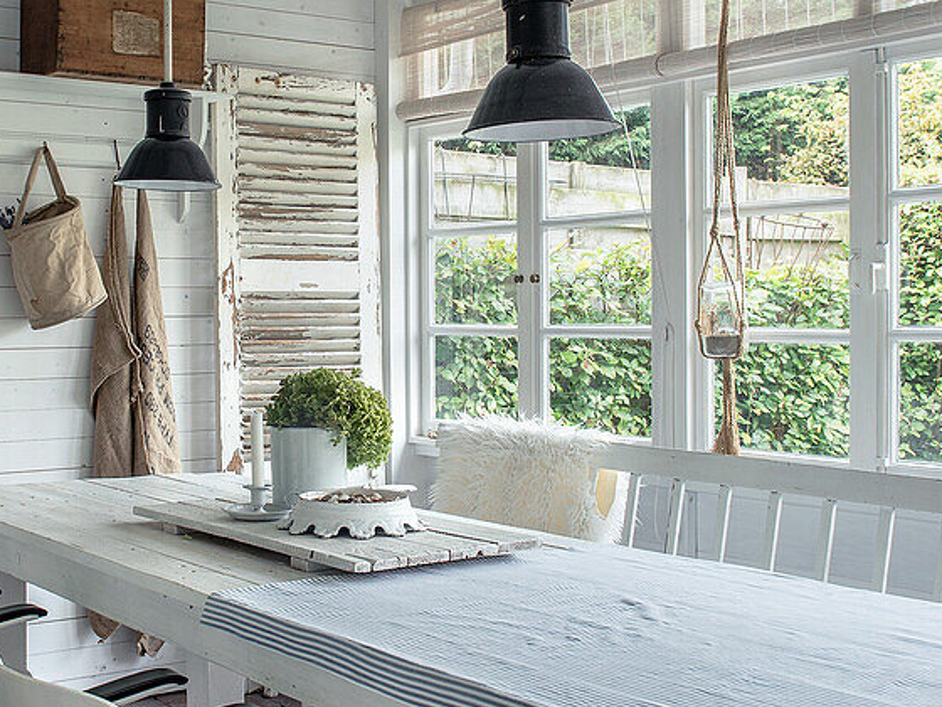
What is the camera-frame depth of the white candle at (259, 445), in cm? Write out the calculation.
Edge pixels: (257, 409), (258, 489)
Actual size parallel to the image plane ≈ 17.6 cm
Size in pixels = √((258 - 257)² + (489 - 409)²) = 80 px
Focal length ≈ 1360 px
Depth = focal length × actual size / size in pixels = 1360 × 17.6 / 80 = 299.2 cm
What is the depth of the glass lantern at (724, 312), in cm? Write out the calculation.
Edge pixels: (721, 279), (721, 359)
Actual size parallel to the image plane ≈ 23.6 cm
Size in pixels = 359 - 279 = 80 px
Depth = focal length × actual size / size in pixels = 1360 × 23.6 / 80 = 401.2 cm
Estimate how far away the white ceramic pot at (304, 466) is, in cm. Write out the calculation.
Edge pixels: (291, 427), (291, 507)
Actual size parallel to the image plane ≈ 16.6 cm
Size in pixels = 507 - 427 = 80 px
Depth = focal length × actual size / size in pixels = 1360 × 16.6 / 80 = 282.2 cm
